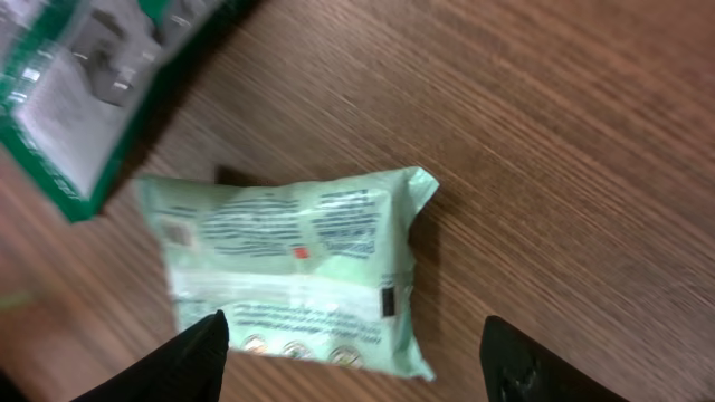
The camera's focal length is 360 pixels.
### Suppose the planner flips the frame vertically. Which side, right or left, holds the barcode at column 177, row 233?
Left.

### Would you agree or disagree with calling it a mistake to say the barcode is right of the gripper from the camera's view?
Agree.

